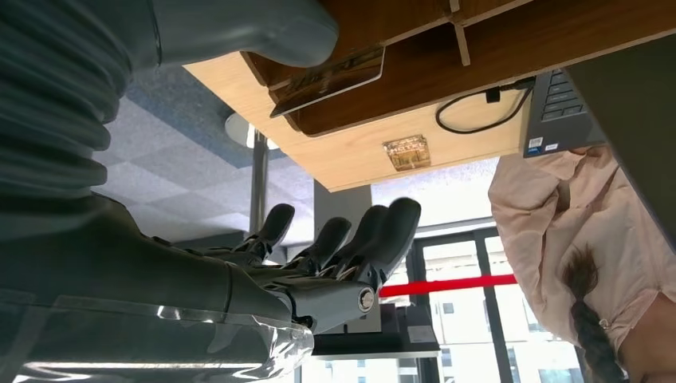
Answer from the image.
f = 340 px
- In this picture, how far from the camera is pixel (455,365)? [cm]
- 304 centimeters
- Work out how far pixel (320,169) is from the camera's viewpoint. [cm]
- 55 centimeters
- Is pixel (540,147) farther from the camera than pixel (217,240), or is it the other way around?
- pixel (217,240)
- Find which of pixel (446,260) and pixel (167,111) lies farther from the camera.
- pixel (446,260)
- Give me the range from the camera to pixel (230,226). [cm]
- 311 centimeters
